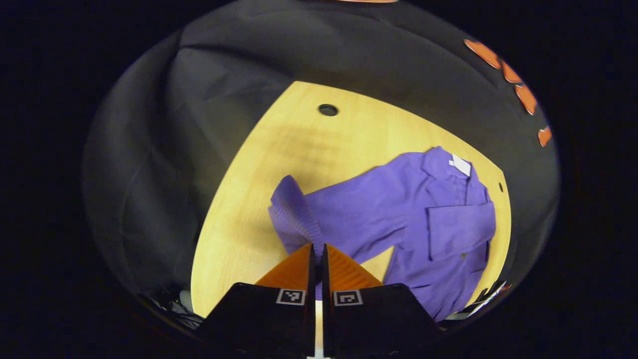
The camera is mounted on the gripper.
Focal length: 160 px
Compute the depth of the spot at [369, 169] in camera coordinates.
12.5 in
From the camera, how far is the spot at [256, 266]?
8.2 in
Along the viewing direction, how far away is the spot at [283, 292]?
2.5 in
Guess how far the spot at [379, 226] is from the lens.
10.4 in
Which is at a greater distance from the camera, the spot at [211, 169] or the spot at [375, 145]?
the spot at [211, 169]
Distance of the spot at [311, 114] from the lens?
14.7 in
